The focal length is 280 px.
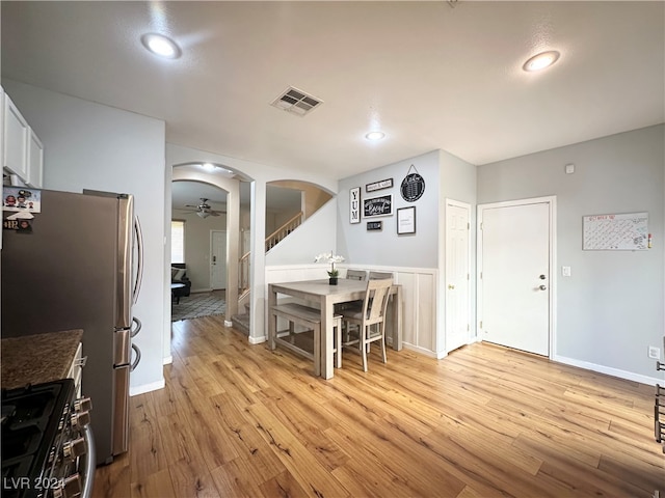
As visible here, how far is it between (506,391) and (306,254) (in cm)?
307

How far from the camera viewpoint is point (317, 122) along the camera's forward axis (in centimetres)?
268

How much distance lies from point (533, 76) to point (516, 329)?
9.89ft

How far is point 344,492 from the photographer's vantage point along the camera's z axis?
1532 millimetres

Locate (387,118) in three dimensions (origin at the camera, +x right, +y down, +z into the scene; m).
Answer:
(0.51, -1.22, 2.59)

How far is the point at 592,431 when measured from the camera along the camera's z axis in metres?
2.06

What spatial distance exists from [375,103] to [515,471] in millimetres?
2764

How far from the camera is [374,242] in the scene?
4.19m

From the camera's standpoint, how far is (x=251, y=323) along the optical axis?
3.93m

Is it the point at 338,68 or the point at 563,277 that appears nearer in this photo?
the point at 338,68

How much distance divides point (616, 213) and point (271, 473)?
3.95 m

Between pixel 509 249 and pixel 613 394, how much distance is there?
69.9 inches

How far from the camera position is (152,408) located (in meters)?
2.32

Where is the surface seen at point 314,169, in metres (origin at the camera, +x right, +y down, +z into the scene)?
(-0.28, -1.23, 4.27)

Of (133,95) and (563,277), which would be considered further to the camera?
(563,277)

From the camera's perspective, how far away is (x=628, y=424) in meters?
2.13

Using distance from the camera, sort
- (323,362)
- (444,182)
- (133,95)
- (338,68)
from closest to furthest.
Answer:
(338,68) < (133,95) < (323,362) < (444,182)

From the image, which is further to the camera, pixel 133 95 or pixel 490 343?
pixel 490 343

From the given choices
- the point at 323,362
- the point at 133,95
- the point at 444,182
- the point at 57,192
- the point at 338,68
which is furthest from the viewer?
the point at 444,182

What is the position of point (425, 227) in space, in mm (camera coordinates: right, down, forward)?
(1180, -270, 3512)

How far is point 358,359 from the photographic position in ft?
11.2

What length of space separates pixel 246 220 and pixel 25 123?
7329mm

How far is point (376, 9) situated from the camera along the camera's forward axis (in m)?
1.42
